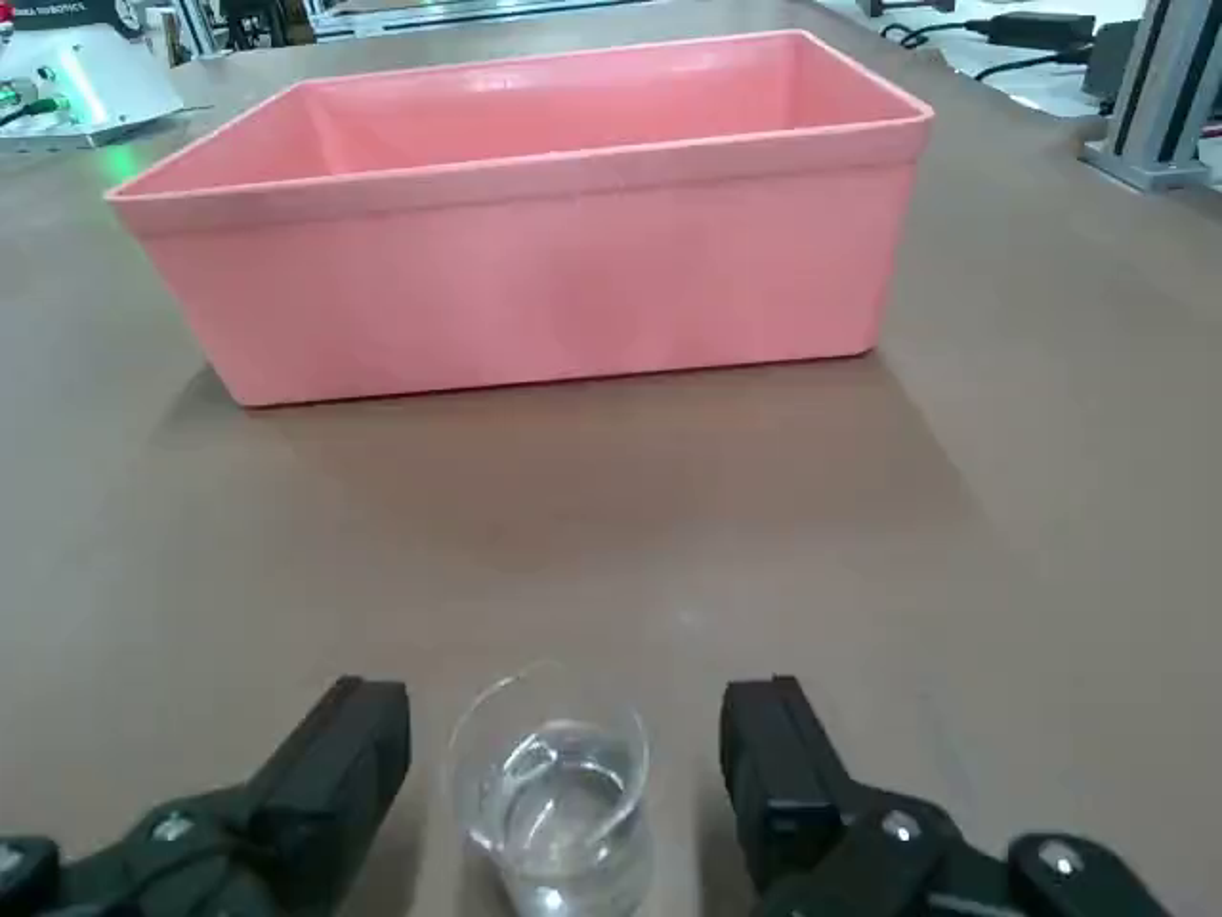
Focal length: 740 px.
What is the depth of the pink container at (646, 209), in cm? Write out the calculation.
Actual span ≈ 29.9 cm
Edge pixels: (146, 250), (909, 185)
Apparent span = sqrt((909 - 146)^2 + (250 - 185)^2) = 766 px
Distance from the camera = focal length * actual span / apparent span = 740 * 29.9 / 766 = 28.9 cm
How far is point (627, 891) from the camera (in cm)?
16.2
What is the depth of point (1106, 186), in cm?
48.3
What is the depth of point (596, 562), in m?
0.25
